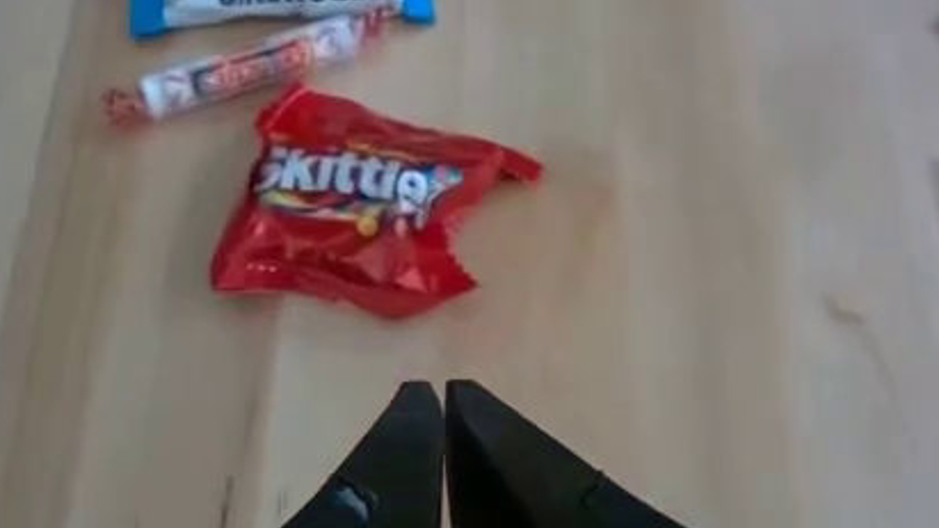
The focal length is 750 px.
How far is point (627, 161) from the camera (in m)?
0.208
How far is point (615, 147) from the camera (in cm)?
21.0
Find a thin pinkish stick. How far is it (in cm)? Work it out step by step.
Pixel: (243, 72)
Opposite edges: (105, 112), (383, 26)
Apparent size = √((383 - 105)² + (112 - 26)²) = 291 px
Actual size ≈ 8.4 cm
Distance = focal length × actual size / apparent size = 750 × 8.4 / 291 = 21.6 cm
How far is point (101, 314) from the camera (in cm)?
19.1
